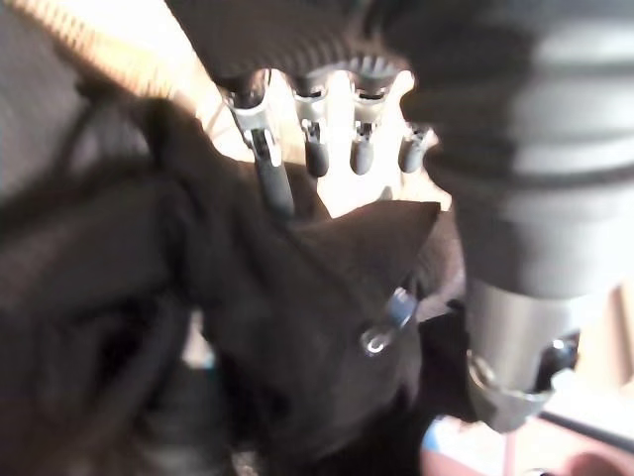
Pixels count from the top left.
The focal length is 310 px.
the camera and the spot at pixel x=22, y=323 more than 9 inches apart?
no
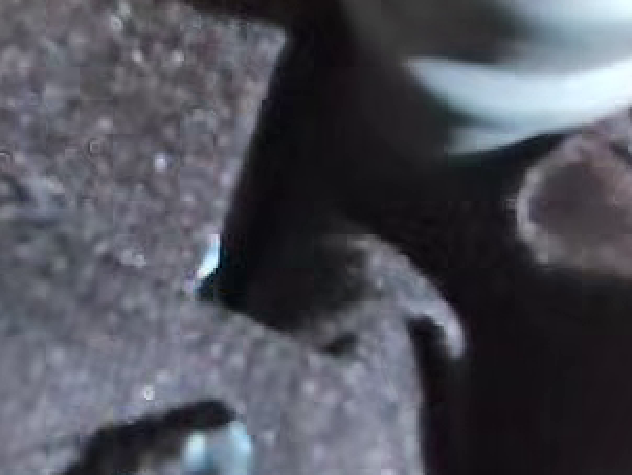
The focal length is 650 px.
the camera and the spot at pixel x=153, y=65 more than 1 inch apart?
yes
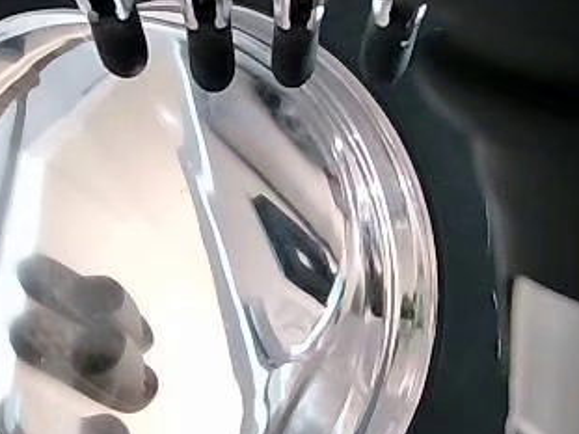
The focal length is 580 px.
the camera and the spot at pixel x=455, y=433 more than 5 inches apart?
yes
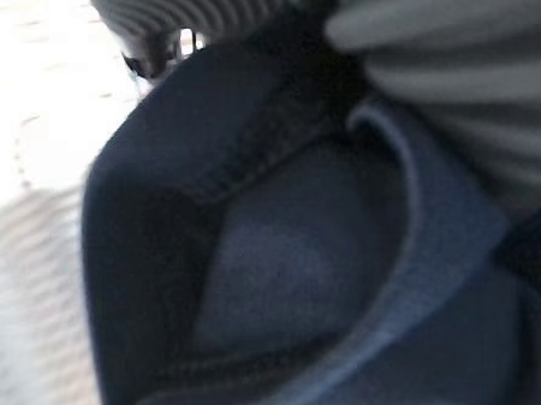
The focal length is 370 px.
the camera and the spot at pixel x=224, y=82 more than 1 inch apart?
yes
